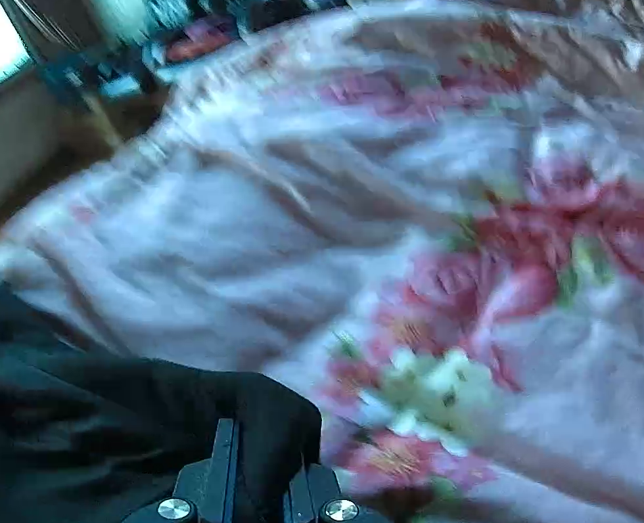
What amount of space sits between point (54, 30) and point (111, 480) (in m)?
3.593

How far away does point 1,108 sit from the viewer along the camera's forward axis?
223.4cm

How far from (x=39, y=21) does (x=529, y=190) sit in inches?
142.17

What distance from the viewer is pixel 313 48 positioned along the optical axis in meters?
0.454

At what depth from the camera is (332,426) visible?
16.2cm

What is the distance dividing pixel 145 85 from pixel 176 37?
288 millimetres

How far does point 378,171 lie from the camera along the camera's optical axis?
10.28 inches

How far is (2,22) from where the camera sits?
2067mm

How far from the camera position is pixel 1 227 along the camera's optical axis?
7.879 feet

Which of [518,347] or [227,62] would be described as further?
[227,62]

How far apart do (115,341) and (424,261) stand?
0.180m

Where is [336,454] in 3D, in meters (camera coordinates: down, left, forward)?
(0.079, -0.008, 0.152)

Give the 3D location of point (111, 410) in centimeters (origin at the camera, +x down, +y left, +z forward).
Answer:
(5.8, 8.2, 13.5)

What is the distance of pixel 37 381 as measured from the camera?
0.487ft

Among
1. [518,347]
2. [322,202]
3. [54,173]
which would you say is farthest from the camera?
[54,173]

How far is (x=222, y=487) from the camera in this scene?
7.6cm

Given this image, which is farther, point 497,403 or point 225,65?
point 225,65

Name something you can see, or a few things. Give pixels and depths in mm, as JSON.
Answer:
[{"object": "pants", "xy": [100, 410], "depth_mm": 135}]
